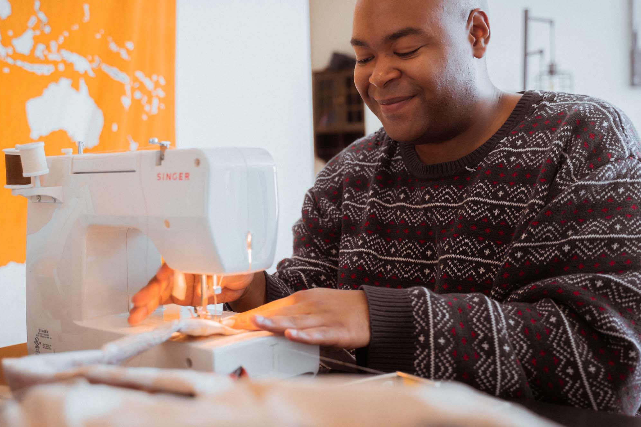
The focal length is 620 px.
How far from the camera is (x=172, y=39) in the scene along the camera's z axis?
2.37 metres

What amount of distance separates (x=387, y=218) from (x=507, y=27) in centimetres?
244

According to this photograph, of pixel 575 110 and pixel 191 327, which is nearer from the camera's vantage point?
pixel 191 327

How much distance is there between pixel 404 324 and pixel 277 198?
0.93 feet

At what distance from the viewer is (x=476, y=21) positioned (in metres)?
1.36

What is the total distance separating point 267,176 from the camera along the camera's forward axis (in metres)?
1.00

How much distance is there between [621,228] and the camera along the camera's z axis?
105 cm

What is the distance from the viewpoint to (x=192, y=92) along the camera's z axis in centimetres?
257

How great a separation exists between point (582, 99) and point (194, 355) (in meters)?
0.97

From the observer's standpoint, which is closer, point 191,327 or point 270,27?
point 191,327

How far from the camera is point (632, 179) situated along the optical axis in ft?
3.69

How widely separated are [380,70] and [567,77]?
2.50m

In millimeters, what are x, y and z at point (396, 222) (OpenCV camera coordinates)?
(170, 21, 1402)

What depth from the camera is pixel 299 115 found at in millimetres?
3085

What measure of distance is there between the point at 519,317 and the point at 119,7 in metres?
1.80

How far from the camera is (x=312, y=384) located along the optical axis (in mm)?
457

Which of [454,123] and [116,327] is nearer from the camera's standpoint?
[116,327]

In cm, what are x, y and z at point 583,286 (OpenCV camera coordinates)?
(41, 12, 100)

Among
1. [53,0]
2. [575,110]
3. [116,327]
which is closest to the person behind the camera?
[116,327]

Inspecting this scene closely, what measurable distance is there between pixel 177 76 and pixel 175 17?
235 mm

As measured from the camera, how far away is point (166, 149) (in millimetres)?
999

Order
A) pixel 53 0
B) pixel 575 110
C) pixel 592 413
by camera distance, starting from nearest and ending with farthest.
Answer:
pixel 592 413 < pixel 575 110 < pixel 53 0

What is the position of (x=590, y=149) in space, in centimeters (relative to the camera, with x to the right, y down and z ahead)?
(50, -12, 118)
